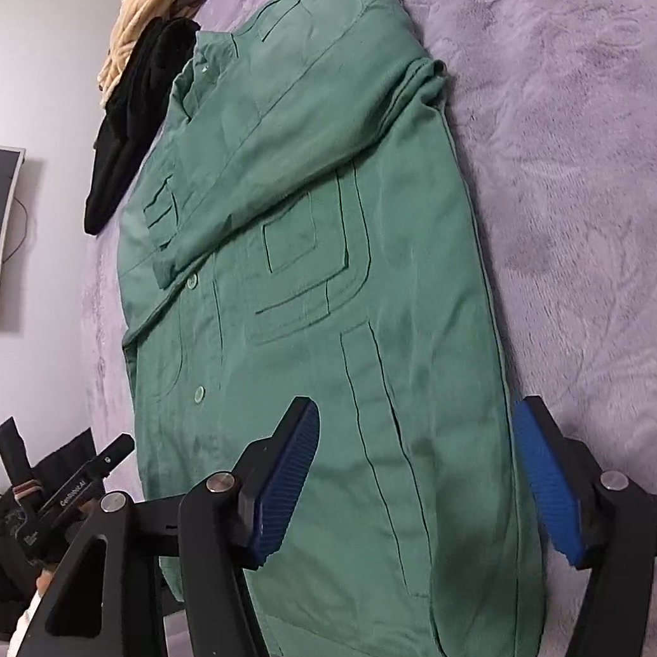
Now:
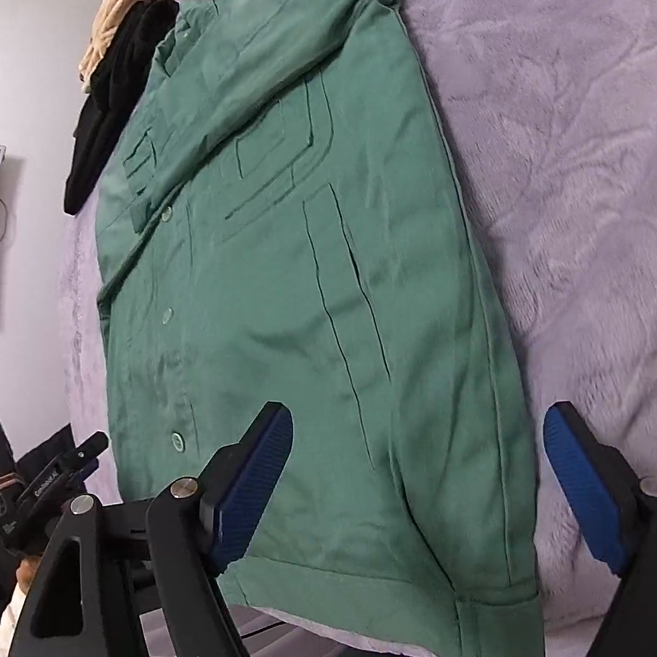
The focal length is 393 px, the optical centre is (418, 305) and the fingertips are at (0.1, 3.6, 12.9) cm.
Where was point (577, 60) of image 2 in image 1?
[649, 239]
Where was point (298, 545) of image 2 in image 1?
[337, 630]
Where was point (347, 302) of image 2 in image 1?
[389, 458]
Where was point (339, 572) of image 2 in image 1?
[373, 656]
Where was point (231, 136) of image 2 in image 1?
[257, 219]
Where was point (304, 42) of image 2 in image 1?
[334, 131]
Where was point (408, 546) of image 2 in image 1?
out of view
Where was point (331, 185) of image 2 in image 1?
[370, 324]
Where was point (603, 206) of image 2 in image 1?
[645, 415]
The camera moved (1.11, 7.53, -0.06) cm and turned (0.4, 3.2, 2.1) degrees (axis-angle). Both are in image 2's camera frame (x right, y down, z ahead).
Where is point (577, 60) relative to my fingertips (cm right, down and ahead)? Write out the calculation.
In image 1: (649, 239)
Lens distortion: too large to triangulate
Depth by eye ≈ 13.5 cm
Right of the camera ≈ 6.9 cm
Down from the camera ≈ -10.6 cm
Offset = (right, down, depth) - fingertips = (6.9, -10.6, 13.5) - (0.1, 3.6, 12.9) = (6.8, -14.2, 0.6) cm
Between the fingers? no
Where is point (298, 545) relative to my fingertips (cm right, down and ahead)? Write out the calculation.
In image 1: (337, 630)
Lens distortion: too large to triangulate
Depth by eye ≈ 17.1 cm
Right of the camera ≈ -6.3 cm
Down from the camera ≈ 12.5 cm
Offset = (right, down, depth) - fingertips = (-6.3, 12.5, 17.1) - (0.1, 3.6, 12.9) = (-6.4, 8.9, 4.2) cm
Between the fingers? no
